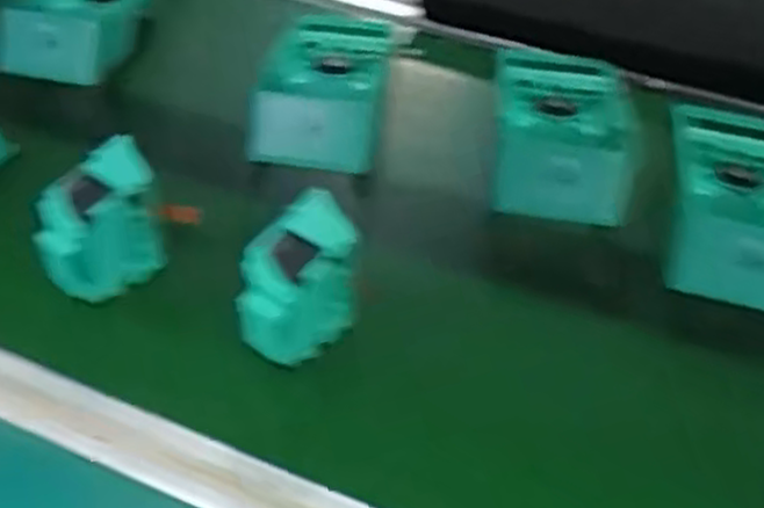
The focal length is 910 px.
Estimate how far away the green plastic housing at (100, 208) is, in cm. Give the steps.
Opposite edges: (111, 136), (111, 299)
Physical size ≈ 9.5 cm
Size in the image = 299 - 136 = 163 px
Distance from the camera = focal length × physical size / size in the image = 910 × 9.5 / 163 = 53.0 cm
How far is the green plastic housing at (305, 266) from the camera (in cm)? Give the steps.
Opposite edges: (307, 188), (294, 366)
Physical size ≈ 9.8 cm
Size in the image = √((307 - 294)² + (366 - 188)²) = 178 px
Distance from the camera = focal length × physical size / size in the image = 910 × 9.8 / 178 = 50.1 cm
